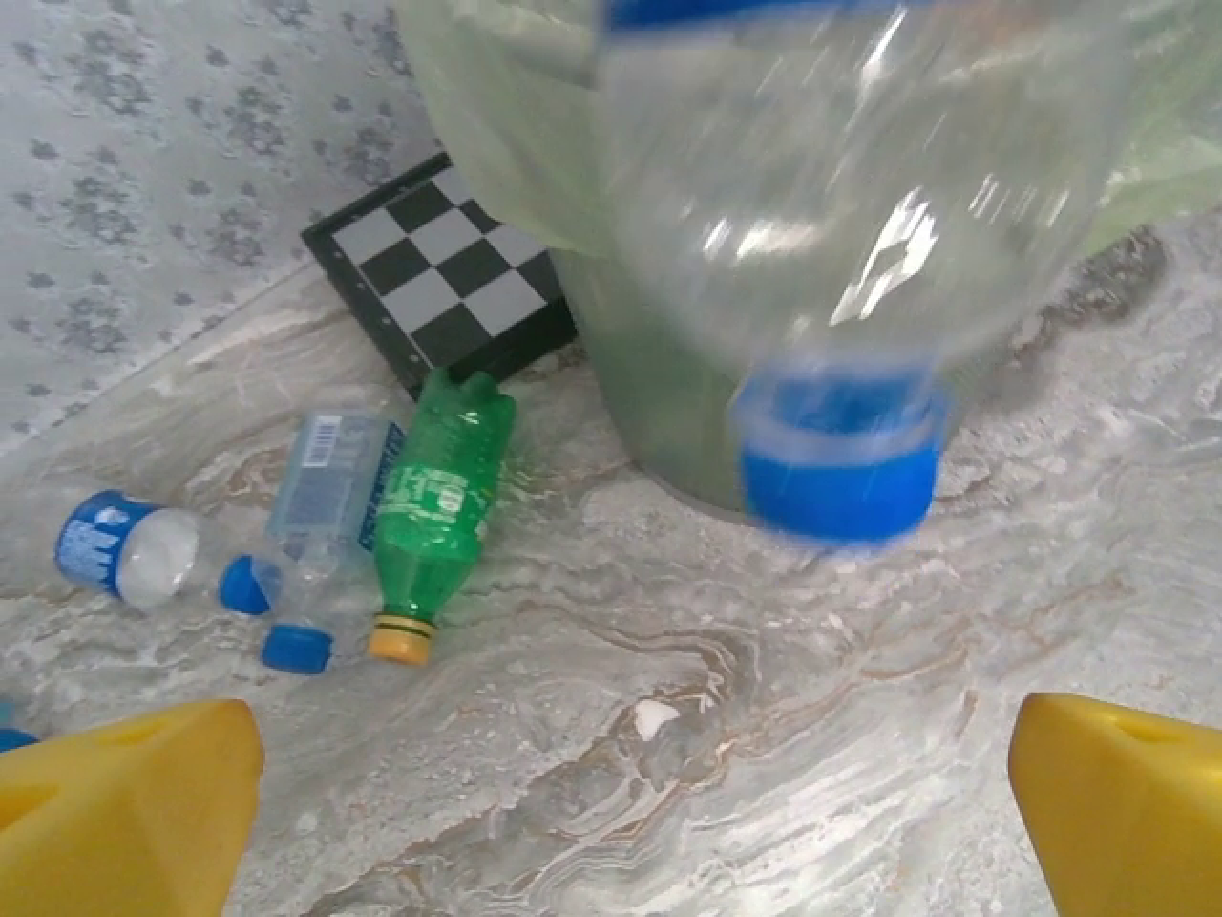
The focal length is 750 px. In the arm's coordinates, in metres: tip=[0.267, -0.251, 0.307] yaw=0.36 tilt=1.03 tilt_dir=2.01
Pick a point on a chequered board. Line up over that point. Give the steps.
Chequered board: at (449, 268)
Spot straight below the gripper: (714, 886)
Error right in the picture ≈ -0.149 m
Error up in the picture ≈ 0.350 m
Picture right, in the arm's axes = (cos(yaw), sin(yaw)) = (cos(0.36), sin(0.36)) = (0.936, 0.352)
Picture up, in the arm's axes = (-sin(yaw), cos(yaw)) = (-0.352, 0.936)
Move = error right × picture right + error up × picture up = -0.149 × (0.936, 0.352) + 0.350 × (-0.352, 0.936) = (-0.263, 0.275) m
Target = tip + move = (0.267, -0.251) + (-0.263, 0.275) = (0.004, 0.024) m
Distance to move = √((-0.263)² + 0.275²) = 0.381 m
Lined up before moving (within 0.02 m)? 0.381 ≥ 0.02, so no
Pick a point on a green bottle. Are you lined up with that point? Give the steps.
Green bottle: at (442, 501)
Spot straight below the gripper: (714, 886)
Error right in the picture ≈ -0.126 m
Error up in the picture ≈ 0.168 m
Picture right, in the arm's axes = (cos(yaw), sin(yaw)) = (cos(0.36), sin(0.36)) = (0.936, 0.352)
Picture up, in the arm's axes = (-sin(yaw), cos(yaw)) = (-0.352, 0.936)
Move = error right × picture right + error up × picture up = -0.126 × (0.936, 0.352) + 0.168 × (-0.352, 0.936) = (-0.177, 0.113) m
Target = tip + move = (0.267, -0.251) + (-0.177, 0.113) = (0.090, -0.138) m
Distance to move = √((-0.177)² + 0.113²) = 0.210 m
Lined up (within 0.02 m)? 0.210 ≥ 0.02, so no
